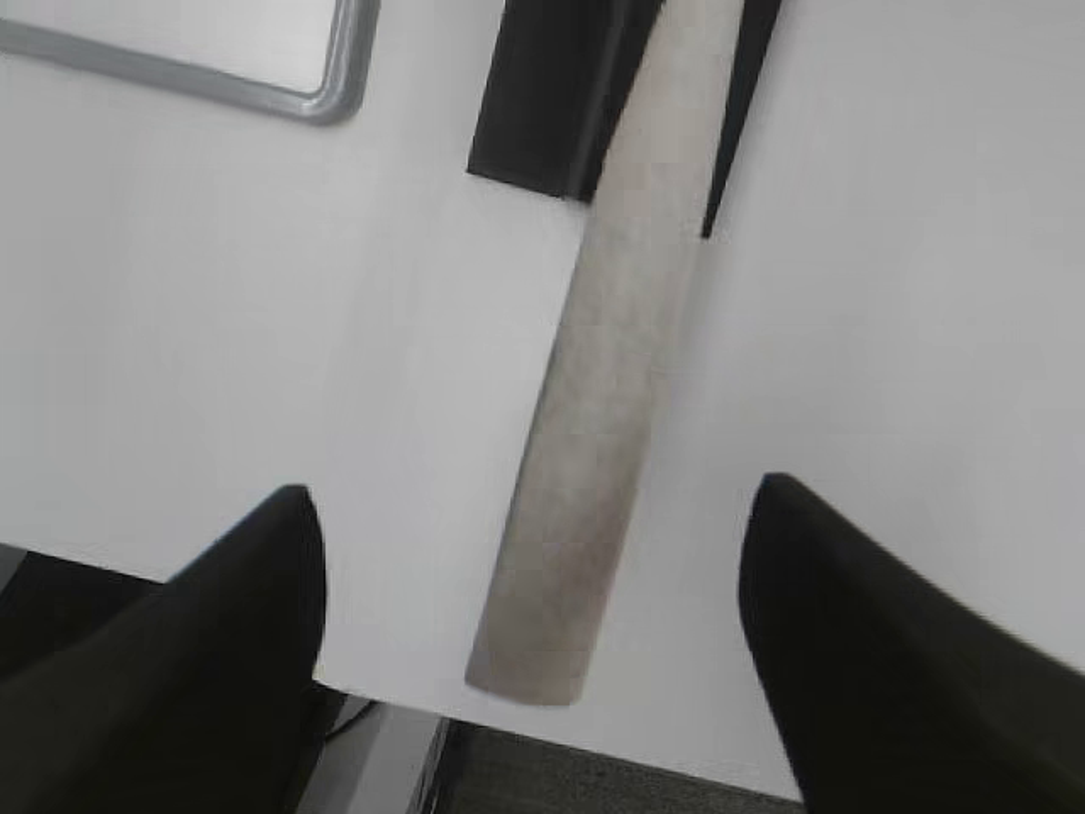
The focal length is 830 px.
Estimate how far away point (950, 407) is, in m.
0.28
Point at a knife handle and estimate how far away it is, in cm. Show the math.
Pixel: (602, 409)
Opposite edges: (558, 331), (671, 362)
Span in the image = √((671 − 558)² + (362 − 331)²) = 117 px
Actual span ≈ 1.8 cm
Depth = focal length × actual span ÷ span in the image = 830 × 1.8 ÷ 117 = 12.8 cm
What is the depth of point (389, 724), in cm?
63.9
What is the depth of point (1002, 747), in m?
0.07
